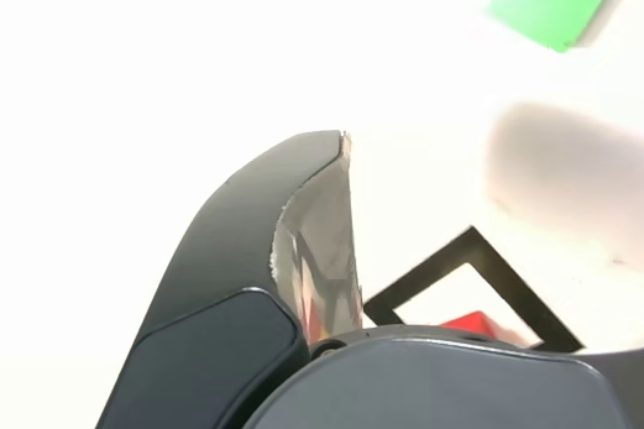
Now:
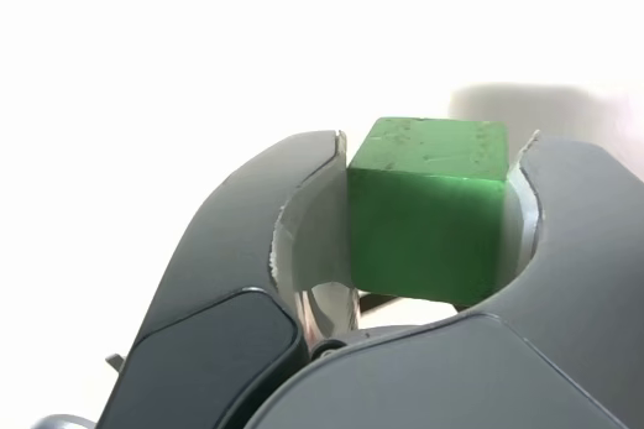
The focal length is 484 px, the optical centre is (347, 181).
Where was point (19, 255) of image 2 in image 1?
[84, 287]
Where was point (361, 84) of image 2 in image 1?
[363, 70]
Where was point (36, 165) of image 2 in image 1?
[92, 196]
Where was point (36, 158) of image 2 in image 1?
[92, 190]
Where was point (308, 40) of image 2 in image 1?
[310, 38]
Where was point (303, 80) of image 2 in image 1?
[311, 77]
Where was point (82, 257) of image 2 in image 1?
[138, 281]
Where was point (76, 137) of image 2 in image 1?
[123, 165]
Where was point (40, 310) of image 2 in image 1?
[105, 341]
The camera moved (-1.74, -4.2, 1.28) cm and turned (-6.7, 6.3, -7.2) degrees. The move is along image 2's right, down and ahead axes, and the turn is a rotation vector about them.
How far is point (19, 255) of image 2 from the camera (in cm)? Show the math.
Match in image 1: (84, 287)
Lens distortion: small
Without the rotation = (84, 287) rotated by (6.7, -6.3, 7.2) degrees = (7, 196)
Shift in y = 196 - 255 = -59 px
Pixels from centre = 196 - 181 = 15 px
Depth = (focal length · move down - pixels from centre · move ahead) / shift = (484 · (-4.2) - 15 · 1.28) / (-59) = (-2032.8 - 19.2) / (-59) = -2052 / (-59) = 34.8 cm
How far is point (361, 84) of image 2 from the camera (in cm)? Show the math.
Match in image 1: (363, 70)
Lens distortion: small
Without the rotation = (363, 70) rotated by (6.7, -6.3, 7.2) degrees = (327, 8)
Shift in y = 8 - 84 = -76 px
Pixels from centre = 8 - 181 = -173 px
Depth = (focal length · move down - pixels from centre · move ahead) / shift = (484 · (-4.2) - (-173) · 1.28) / (-76) = (-2032.8 - (-221.44)) / (-76) = -1811.36 / (-76) = 23.8 cm
